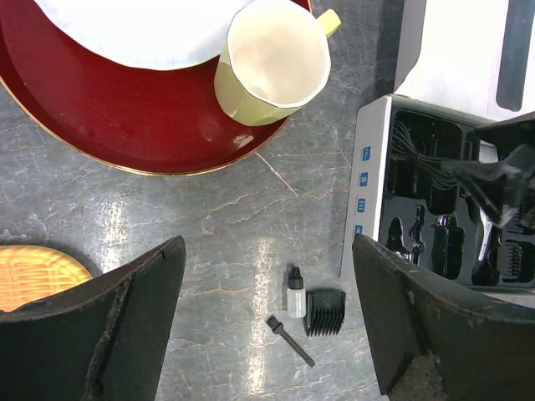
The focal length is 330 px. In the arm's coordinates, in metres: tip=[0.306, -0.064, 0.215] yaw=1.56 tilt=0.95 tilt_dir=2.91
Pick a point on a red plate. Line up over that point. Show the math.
Red plate: pixel (138, 120)
Where the gripper would land: (213, 227)
Error right in the image ≈ -0.075 m
Error up in the image ≈ 0.105 m
Image right, in the arm's axes = (cos(yaw), sin(yaw)) = (cos(1.56), sin(1.56)) = (0.011, 1.000)
Image up, in the arm's axes = (-sin(yaw), cos(yaw)) = (-1.000, 0.011)
Move = error right × image right + error up × image up = -0.075 × (0.011, 1.000) + 0.105 × (-1.000, 0.011) = (-0.106, -0.074) m
Goal = tip + move = (0.306, -0.064) + (-0.106, -0.074) = (0.200, -0.138) m
Length of the move = √((-0.106)² + (-0.074)²) = 0.129 m
Lined up before the move (within 0.02 m)? 0.129 ≥ 0.02, so no
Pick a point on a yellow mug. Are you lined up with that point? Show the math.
Yellow mug: pixel (273, 67)
Where the gripper would land: (213, 227)
Error right in the image ≈ 0.048 m
Error up in the image ≈ 0.152 m
Image right, in the arm's axes = (cos(yaw), sin(yaw)) = (cos(1.56), sin(1.56)) = (0.011, 1.000)
Image up, in the arm's axes = (-sin(yaw), cos(yaw)) = (-1.000, 0.011)
Move = error right × image right + error up × image up = 0.048 × (0.011, 1.000) + 0.152 × (-1.000, 0.011) = (-0.151, 0.050) m
Goal = tip + move = (0.306, -0.064) + (-0.151, 0.050) = (0.155, -0.014) m
Length of the move = √((-0.151)² + 0.050²) = 0.159 m
Lined up (within 0.02 m)? 0.159 ≥ 0.02, so no
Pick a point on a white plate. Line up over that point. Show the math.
White plate: pixel (142, 33)
Where the gripper would land: (213, 227)
Error right in the image ≈ -0.070 m
Error up in the image ≈ 0.174 m
Image right, in the arm's axes = (cos(yaw), sin(yaw)) = (cos(1.56), sin(1.56)) = (0.011, 1.000)
Image up, in the arm's axes = (-sin(yaw), cos(yaw)) = (-1.000, 0.011)
Move = error right × image right + error up × image up = -0.070 × (0.011, 1.000) + 0.174 × (-1.000, 0.011) = (-0.175, -0.068) m
Goal = tip + move = (0.306, -0.064) + (-0.175, -0.068) = (0.131, -0.132) m
Length of the move = √((-0.175)² + (-0.068)²) = 0.188 m
Lined up before the move (within 0.02 m)? 0.188 ≥ 0.02, so no
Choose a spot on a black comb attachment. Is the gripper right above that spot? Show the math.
Black comb attachment: pixel (326, 304)
Where the gripper would land: (213, 227)
Error right in the image ≈ 0.127 m
Error up in the image ≈ -0.091 m
Image right, in the arm's axes = (cos(yaw), sin(yaw)) = (cos(1.56), sin(1.56)) = (0.011, 1.000)
Image up, in the arm's axes = (-sin(yaw), cos(yaw)) = (-1.000, 0.011)
Move = error right × image right + error up × image up = 0.127 × (0.011, 1.000) + (-0.091) × (-1.000, 0.011) = (0.092, 0.126) m
Goal = tip + move = (0.306, -0.064) + (0.092, 0.126) = (0.398, 0.062) m
Length of the move = √(0.092² + 0.126²) = 0.156 m
Lined up (within 0.02 m)? 0.156 ≥ 0.02, so no
